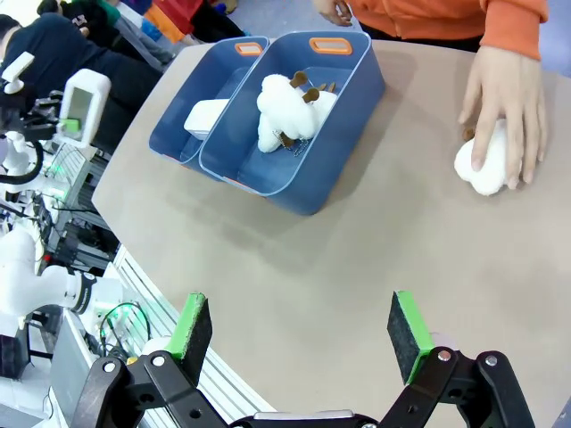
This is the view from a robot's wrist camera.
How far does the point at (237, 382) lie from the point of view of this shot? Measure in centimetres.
58.8 centimetres

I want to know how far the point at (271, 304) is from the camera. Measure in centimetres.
44.1 centimetres

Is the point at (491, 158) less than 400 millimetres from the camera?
yep

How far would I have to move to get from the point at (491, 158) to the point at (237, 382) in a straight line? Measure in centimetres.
58.3 centimetres

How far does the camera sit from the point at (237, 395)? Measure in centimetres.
57.8 centimetres

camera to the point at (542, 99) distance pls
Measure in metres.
0.272 metres

